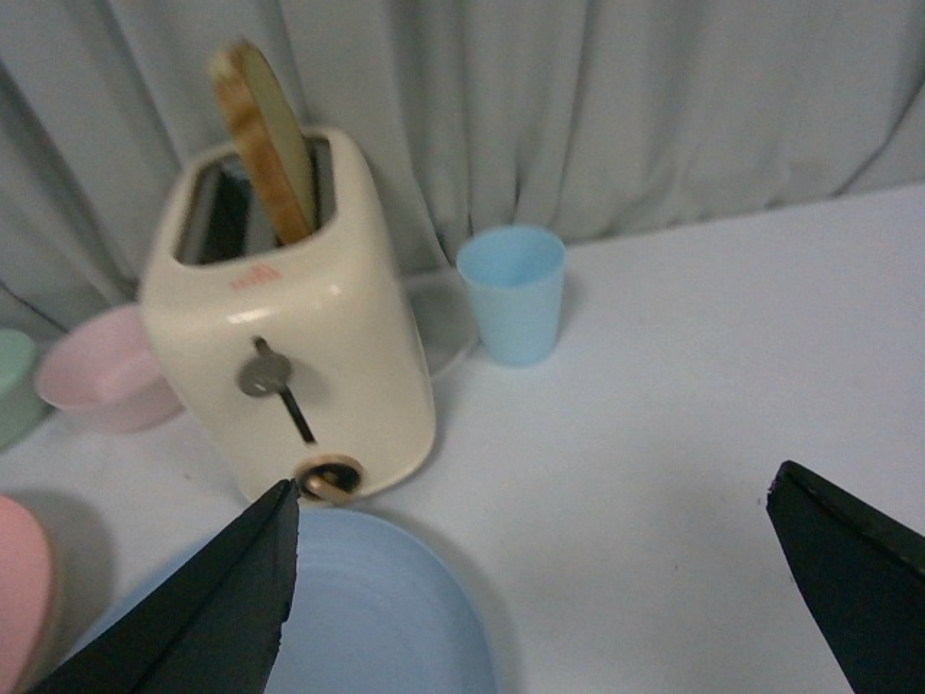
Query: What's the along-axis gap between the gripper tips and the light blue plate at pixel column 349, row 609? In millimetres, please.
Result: I'd say 127 millimeters.
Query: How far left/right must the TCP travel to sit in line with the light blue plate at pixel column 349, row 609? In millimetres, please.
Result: Something like 71 millimeters to the left.
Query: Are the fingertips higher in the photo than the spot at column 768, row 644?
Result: Yes.
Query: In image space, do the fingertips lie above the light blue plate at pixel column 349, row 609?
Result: Yes.
